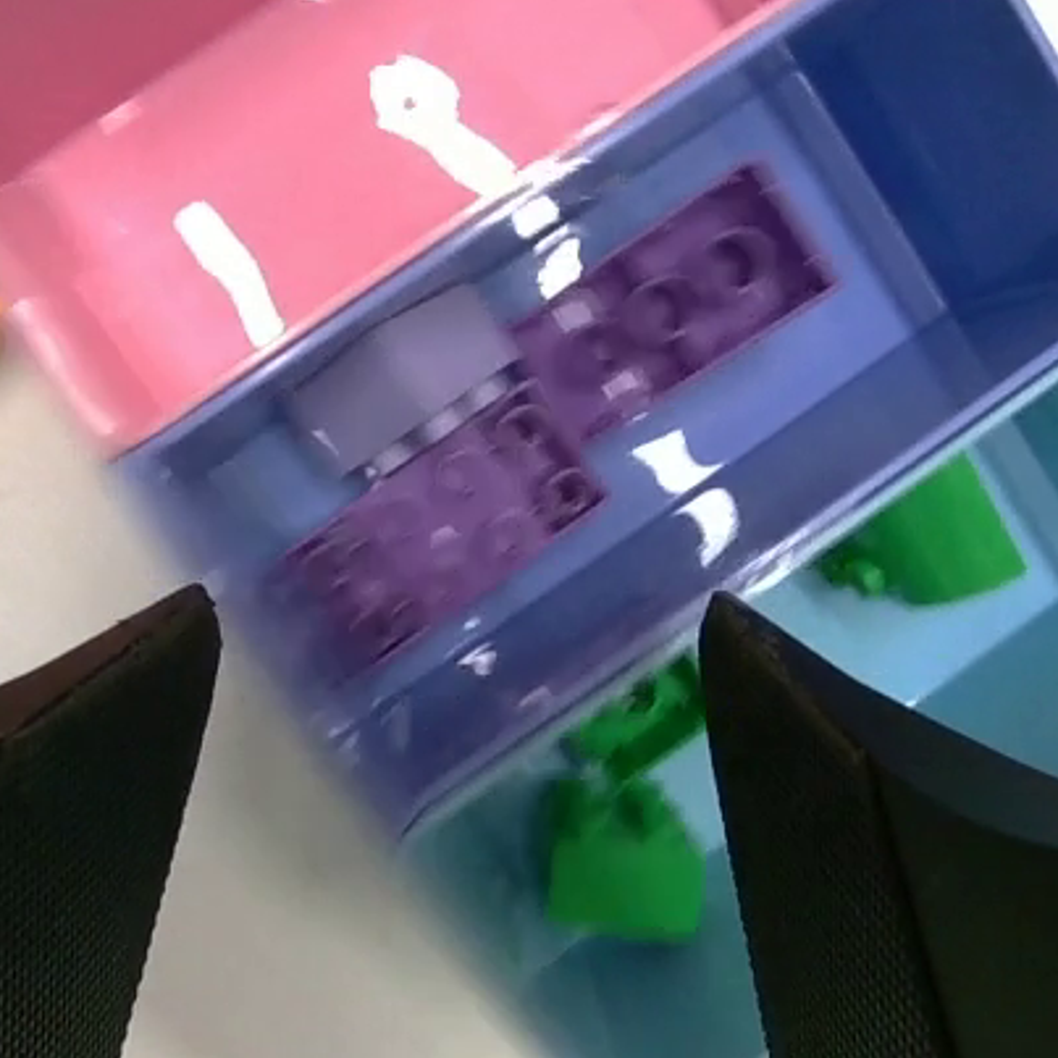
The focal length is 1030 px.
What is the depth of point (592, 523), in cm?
23.7
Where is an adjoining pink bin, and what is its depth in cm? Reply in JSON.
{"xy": [195, 90], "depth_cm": 22.2}
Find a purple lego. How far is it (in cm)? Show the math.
Location: (725, 269)
Endpoints: (545, 389), (792, 225)
Span in the image = √((792 - 545)² + (389 - 225)²) = 296 px
Real span ≈ 5.9 cm
Distance = focal length · real span / span in the image = 1030 · 5.9 / 296 = 20.5 cm
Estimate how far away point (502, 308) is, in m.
0.23
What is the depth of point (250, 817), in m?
0.24
